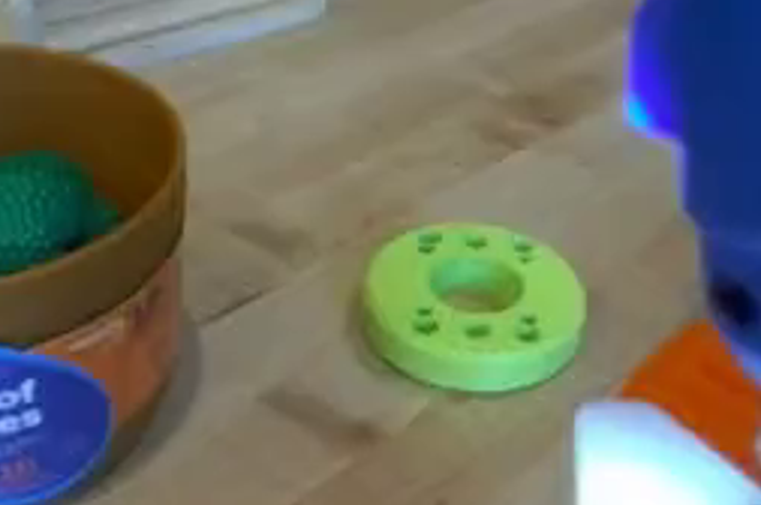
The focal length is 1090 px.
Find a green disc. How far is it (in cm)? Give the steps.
Position in the image: (476, 296)
Edge pixels: (365, 308), (585, 308)
Span in the image = 585 - 365 = 220 px
Real span ~ 8.6 cm
Depth = focal length * real span / span in the image = 1090 * 8.6 / 220 = 42.6 cm
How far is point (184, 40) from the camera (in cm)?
60.1
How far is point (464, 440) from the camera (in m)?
0.396
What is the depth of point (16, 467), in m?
0.324
